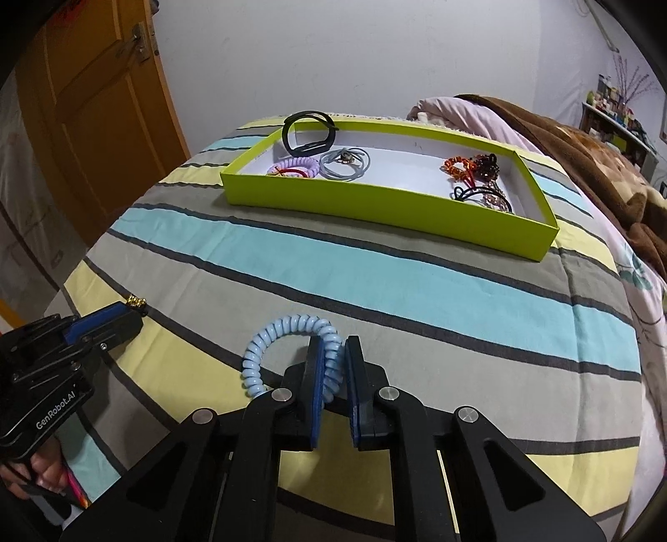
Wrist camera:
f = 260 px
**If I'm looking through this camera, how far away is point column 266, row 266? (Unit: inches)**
6.7 inches

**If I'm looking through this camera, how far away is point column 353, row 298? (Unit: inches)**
5.8 inches

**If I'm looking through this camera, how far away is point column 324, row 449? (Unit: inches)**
3.8 inches

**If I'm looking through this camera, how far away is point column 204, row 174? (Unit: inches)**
11.1 inches

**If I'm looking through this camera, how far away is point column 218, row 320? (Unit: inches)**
5.7 inches

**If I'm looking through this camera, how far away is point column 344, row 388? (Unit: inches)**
4.5 inches

